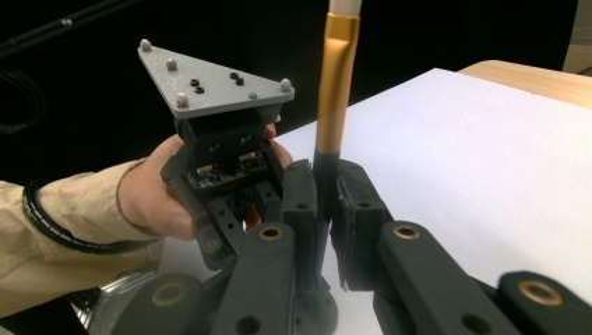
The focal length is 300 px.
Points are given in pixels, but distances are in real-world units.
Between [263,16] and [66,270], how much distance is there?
0.986m

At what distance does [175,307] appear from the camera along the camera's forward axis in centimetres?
5.4

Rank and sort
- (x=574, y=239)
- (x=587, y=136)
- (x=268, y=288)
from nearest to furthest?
(x=268, y=288) → (x=574, y=239) → (x=587, y=136)

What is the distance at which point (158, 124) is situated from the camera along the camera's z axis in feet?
3.643

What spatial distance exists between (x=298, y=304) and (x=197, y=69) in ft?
0.419

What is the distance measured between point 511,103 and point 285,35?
86.8 centimetres

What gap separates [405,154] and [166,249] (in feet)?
1.022

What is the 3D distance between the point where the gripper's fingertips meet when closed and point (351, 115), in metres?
0.409

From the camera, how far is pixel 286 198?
0.281ft

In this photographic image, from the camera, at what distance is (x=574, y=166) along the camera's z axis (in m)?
0.266

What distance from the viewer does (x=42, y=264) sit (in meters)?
0.262

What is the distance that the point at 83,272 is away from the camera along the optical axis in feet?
0.911

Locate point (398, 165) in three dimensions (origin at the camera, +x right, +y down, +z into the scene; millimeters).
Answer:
(120, -1, 353)

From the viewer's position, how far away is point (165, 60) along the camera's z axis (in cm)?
15.9

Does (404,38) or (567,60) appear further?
(567,60)

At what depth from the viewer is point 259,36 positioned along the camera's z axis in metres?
1.061

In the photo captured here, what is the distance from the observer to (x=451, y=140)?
1.168ft

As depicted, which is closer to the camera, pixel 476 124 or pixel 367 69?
pixel 476 124

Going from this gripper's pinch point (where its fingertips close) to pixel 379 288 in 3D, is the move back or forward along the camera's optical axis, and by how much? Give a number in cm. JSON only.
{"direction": "back", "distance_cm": 3.3}

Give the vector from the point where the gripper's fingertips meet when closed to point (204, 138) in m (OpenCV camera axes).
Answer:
(-0.055, -0.020, 0.040)

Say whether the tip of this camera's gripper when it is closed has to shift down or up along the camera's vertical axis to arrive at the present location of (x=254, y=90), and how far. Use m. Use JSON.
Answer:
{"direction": "up", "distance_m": 0.046}

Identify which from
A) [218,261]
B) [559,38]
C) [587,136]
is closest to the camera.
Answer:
[218,261]

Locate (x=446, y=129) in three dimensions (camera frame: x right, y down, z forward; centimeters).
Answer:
(18.9, -4.7, 37.8)

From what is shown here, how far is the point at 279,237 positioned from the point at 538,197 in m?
0.276

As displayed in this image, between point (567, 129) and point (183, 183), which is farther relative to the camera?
point (567, 129)

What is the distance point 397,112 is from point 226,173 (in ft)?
1.143

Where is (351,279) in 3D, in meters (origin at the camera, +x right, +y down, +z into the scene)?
(0.016, 0.033, 0.089)
